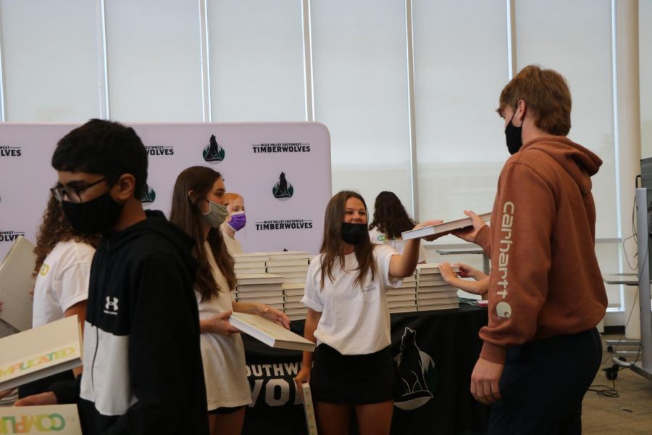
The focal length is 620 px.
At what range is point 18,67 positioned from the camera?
729 cm

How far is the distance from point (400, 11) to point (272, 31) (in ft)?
5.48

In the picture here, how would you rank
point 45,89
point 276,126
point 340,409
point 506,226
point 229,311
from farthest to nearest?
point 45,89 → point 276,126 → point 340,409 → point 229,311 → point 506,226

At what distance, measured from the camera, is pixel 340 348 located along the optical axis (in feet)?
9.07

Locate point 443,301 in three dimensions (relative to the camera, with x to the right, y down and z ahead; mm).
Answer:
(690, 490, 3660)

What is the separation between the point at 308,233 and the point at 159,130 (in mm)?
1548

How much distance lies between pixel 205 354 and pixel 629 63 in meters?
7.20

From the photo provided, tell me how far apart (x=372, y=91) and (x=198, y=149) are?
10.8 feet

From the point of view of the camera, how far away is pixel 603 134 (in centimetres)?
816

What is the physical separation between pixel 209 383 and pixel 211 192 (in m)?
0.74

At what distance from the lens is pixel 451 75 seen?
8047 millimetres

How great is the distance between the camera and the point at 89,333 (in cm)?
134

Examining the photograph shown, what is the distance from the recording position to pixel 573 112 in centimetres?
816

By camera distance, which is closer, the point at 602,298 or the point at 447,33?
the point at 602,298

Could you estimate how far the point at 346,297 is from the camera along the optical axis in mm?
2832

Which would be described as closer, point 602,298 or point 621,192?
point 602,298

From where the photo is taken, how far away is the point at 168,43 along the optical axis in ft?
25.0

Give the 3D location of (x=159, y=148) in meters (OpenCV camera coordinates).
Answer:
(-1.41, -0.58, 5.27)

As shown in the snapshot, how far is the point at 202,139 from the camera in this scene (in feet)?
17.5

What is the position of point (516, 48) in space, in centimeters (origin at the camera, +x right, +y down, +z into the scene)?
(247, -218, 809)

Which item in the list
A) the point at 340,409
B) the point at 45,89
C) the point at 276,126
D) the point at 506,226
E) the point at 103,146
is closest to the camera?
the point at 103,146

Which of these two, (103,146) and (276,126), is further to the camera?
(276,126)

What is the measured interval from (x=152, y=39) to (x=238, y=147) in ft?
9.79
